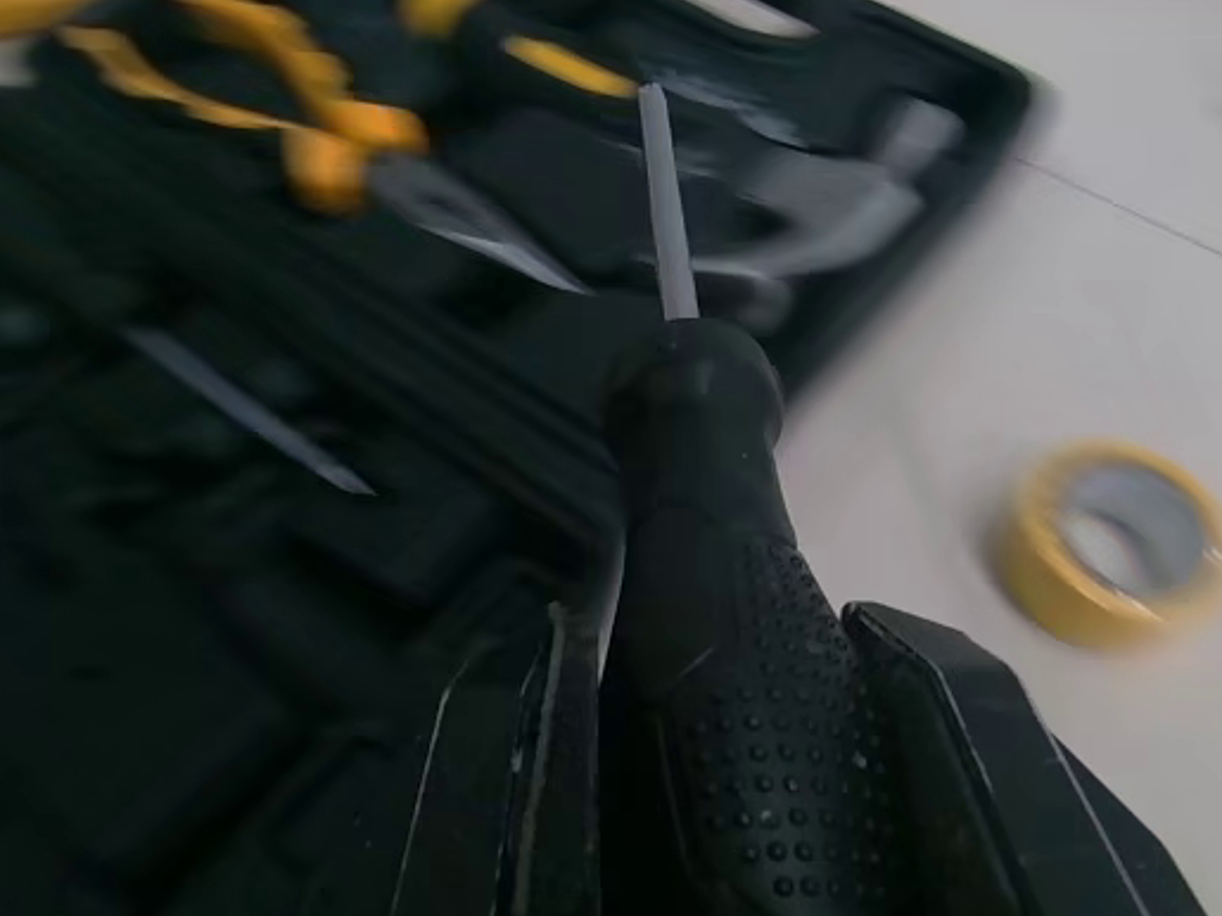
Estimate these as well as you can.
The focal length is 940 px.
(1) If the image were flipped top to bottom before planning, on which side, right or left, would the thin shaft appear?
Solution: left
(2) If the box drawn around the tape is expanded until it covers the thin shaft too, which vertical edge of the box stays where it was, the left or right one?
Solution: right
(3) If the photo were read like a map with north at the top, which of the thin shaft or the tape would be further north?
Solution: the thin shaft
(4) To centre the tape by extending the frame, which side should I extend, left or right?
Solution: right
